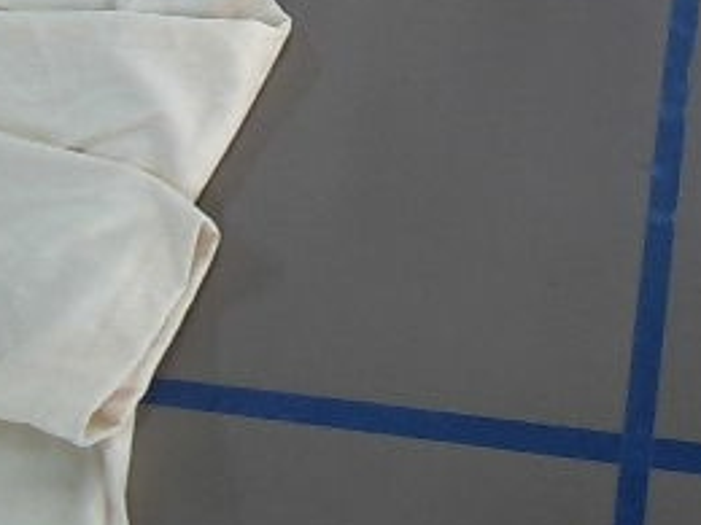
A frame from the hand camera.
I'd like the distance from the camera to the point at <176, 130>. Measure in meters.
0.467 meters.
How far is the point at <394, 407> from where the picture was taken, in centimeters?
42.4 centimeters.
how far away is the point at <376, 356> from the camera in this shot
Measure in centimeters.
42.9 centimeters.
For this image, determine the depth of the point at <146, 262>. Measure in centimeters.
45.9 centimeters.
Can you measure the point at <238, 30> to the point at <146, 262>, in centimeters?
9.0 centimeters.
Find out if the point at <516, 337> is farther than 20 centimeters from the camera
Yep.
